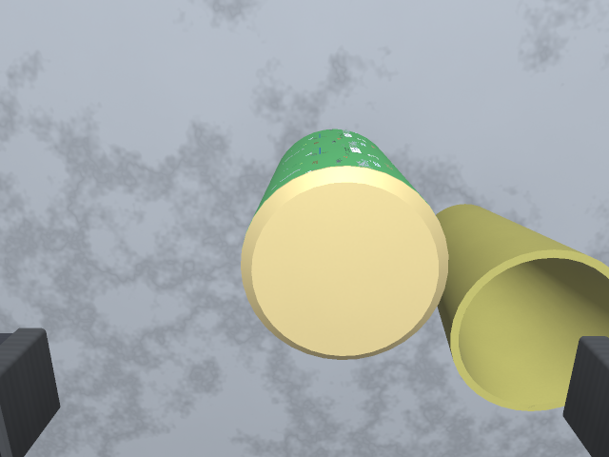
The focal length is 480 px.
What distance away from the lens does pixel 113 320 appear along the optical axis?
0.965 ft

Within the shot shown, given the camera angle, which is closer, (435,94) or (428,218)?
(428,218)

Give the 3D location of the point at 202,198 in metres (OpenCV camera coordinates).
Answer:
(-0.057, -0.017, 0.270)

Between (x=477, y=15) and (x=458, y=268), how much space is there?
13.2 centimetres

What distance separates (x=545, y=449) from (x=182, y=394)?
0.238m

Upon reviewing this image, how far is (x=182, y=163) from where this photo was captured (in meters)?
0.264

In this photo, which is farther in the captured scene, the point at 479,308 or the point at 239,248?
the point at 239,248

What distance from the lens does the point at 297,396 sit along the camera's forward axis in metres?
0.306

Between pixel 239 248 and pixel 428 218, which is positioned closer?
pixel 428 218

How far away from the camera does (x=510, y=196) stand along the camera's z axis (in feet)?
0.868

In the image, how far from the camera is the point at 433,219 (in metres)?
0.147

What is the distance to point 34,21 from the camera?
24.5 cm

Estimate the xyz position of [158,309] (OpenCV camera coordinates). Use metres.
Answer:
(-0.088, 0.049, 0.291)

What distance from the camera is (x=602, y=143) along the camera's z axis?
0.255m

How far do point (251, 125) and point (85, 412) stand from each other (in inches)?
8.55

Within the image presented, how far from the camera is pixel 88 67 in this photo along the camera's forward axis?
25.1cm

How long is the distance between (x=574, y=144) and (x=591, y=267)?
0.111 meters
